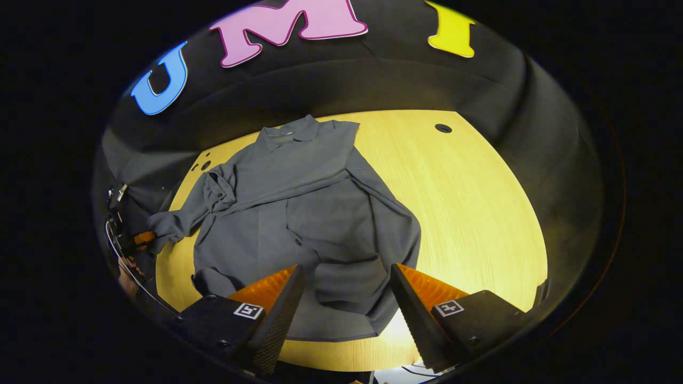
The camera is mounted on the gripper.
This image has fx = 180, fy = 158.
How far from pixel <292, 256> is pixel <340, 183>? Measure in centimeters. roughly 18.1 centimeters
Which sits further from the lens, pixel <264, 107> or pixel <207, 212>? pixel <264, 107>
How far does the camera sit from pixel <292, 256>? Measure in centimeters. roughly 25.9 centimeters
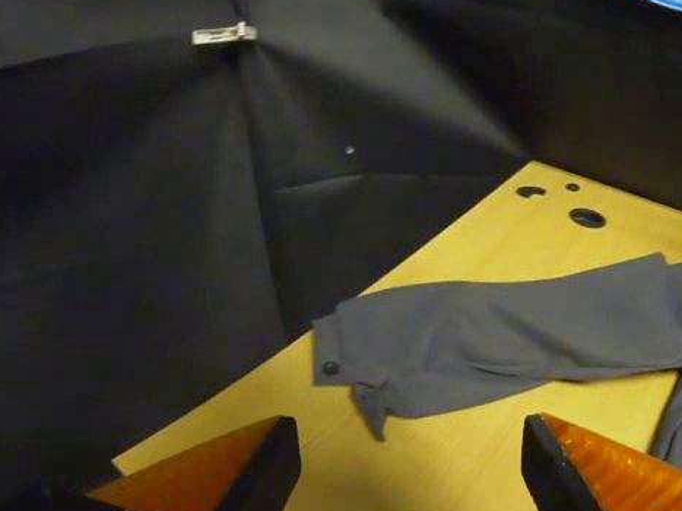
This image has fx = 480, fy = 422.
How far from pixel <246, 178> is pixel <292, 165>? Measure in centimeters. roughly 8.3 centimeters
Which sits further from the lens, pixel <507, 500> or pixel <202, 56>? pixel <202, 56>
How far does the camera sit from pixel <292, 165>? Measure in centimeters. roughly 75.6 centimeters
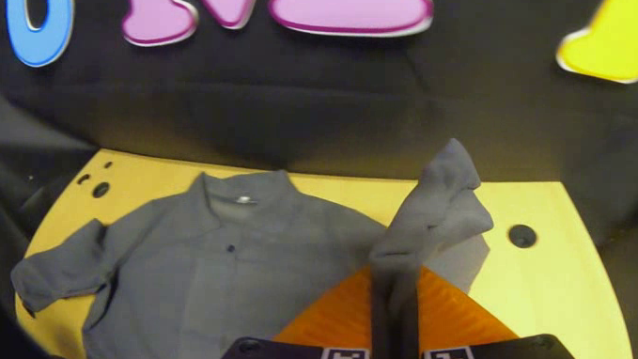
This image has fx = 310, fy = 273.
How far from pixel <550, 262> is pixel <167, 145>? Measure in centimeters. roughly 60.8 centimeters
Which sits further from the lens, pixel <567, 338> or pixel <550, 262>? pixel <550, 262>
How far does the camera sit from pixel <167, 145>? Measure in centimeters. roughly 47.6 centimeters
